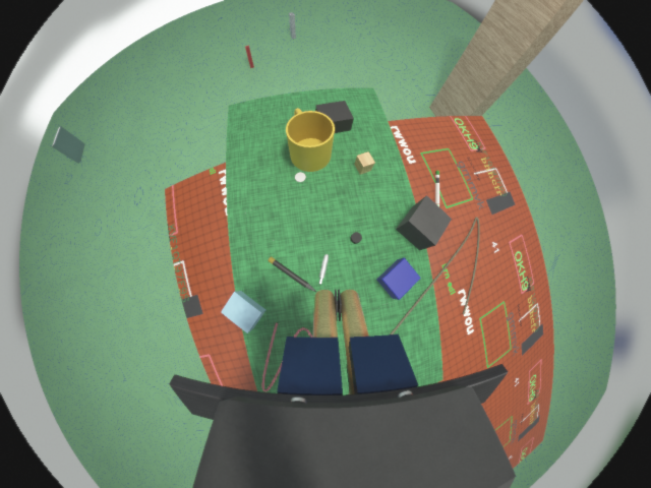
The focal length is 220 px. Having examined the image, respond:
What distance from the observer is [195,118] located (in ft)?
4.215

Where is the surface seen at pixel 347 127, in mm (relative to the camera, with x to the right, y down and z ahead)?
(45, -241, 417)

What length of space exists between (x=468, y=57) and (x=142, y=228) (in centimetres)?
234.1

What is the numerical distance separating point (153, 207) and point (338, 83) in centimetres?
159.5

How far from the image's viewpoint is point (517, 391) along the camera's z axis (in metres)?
0.347

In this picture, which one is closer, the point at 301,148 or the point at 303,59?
the point at 301,148

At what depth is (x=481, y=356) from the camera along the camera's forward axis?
364 mm

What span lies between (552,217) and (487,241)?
2052 millimetres

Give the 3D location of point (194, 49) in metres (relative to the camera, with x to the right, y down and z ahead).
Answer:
(-1.430, -2.131, 1.458)

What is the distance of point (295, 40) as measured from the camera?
148.3cm

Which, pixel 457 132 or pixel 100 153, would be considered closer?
pixel 457 132

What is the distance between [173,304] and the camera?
1074 millimetres

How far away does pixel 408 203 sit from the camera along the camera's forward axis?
0.409 metres

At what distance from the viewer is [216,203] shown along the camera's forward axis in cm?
39.1

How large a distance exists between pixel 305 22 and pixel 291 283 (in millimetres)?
2755

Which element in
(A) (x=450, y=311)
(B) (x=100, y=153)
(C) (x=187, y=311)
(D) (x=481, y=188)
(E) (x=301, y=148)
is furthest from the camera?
(B) (x=100, y=153)

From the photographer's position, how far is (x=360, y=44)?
1507 millimetres
